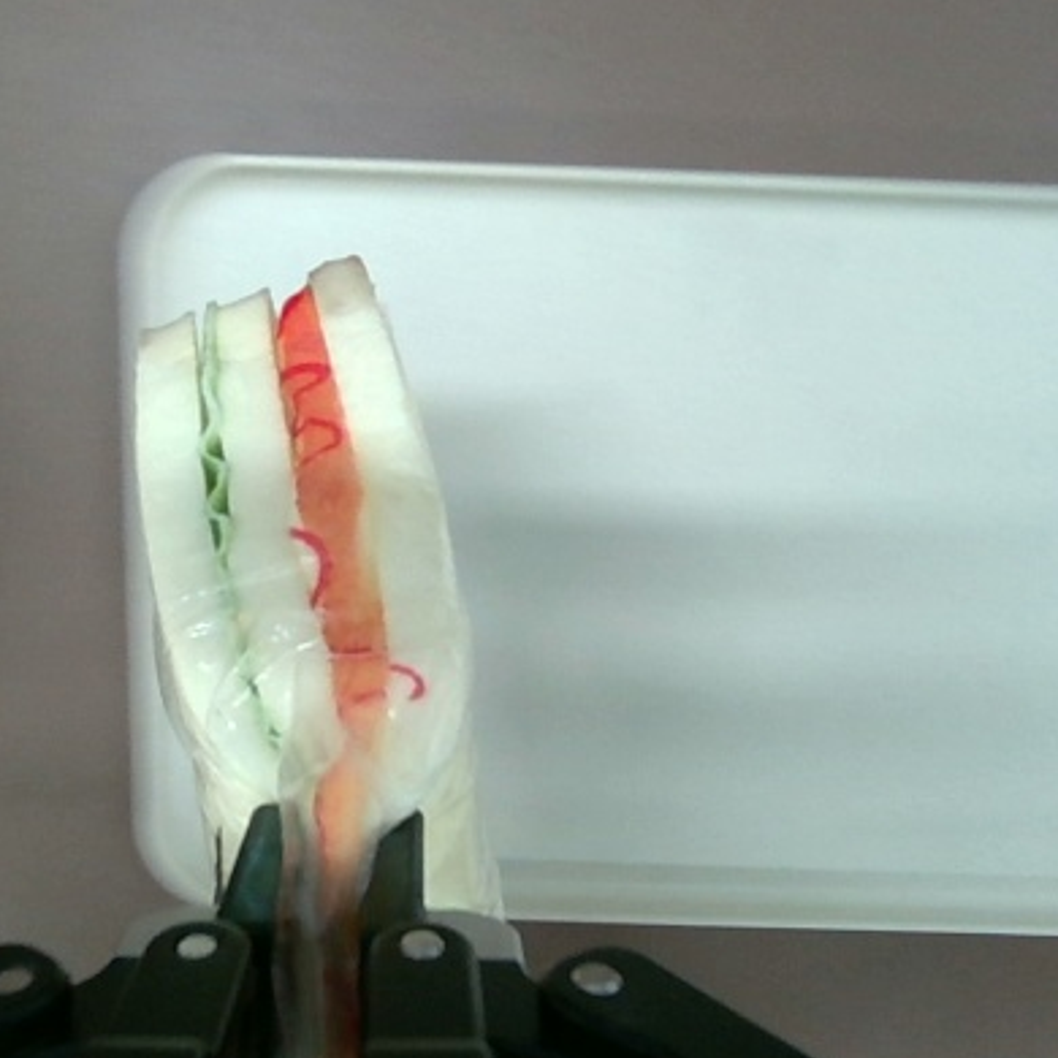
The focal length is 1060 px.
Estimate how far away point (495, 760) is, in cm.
38.3
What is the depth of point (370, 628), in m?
0.159
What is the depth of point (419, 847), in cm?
14.4
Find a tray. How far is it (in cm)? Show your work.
Pixel: (850, 538)
Opposite edges: (676, 923), (704, 175)
Apparent size = sqrt((704 - 676)^2 + (923 - 175)^2) = 749 px
True size ≈ 26.9 cm
Distance from the camera = focal length * true size / apparent size = 1060 * 26.9 / 749 = 38.1 cm
